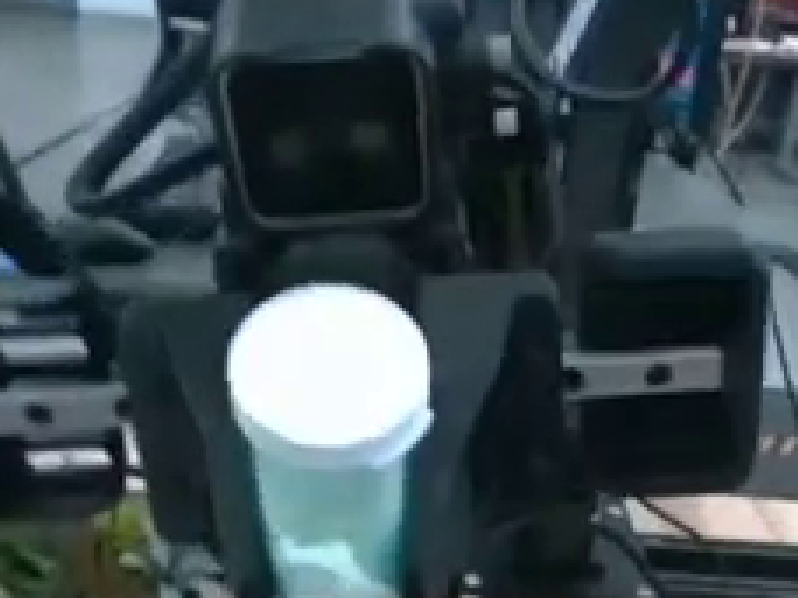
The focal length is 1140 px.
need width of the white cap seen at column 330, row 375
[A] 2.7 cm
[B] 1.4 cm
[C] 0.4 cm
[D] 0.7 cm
A

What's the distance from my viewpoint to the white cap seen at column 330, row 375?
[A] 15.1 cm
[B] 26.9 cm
A

